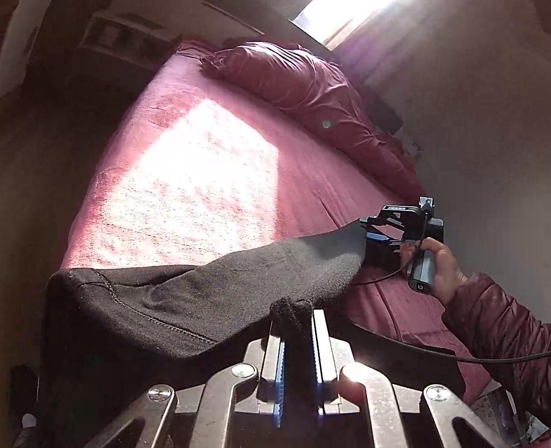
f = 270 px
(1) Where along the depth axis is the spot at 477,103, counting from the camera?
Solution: 1.82 metres
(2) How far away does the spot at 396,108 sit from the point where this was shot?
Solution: 2.05 metres
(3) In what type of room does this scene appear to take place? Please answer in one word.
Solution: Bedroom
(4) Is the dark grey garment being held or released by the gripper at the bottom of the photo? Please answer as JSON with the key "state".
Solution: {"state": "held"}
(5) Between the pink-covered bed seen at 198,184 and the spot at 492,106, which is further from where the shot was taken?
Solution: The spot at 492,106
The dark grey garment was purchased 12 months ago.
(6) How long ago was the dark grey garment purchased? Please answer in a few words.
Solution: 12 months ago
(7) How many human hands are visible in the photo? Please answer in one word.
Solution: One
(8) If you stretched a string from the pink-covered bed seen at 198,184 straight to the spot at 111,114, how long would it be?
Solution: 1.10 metres
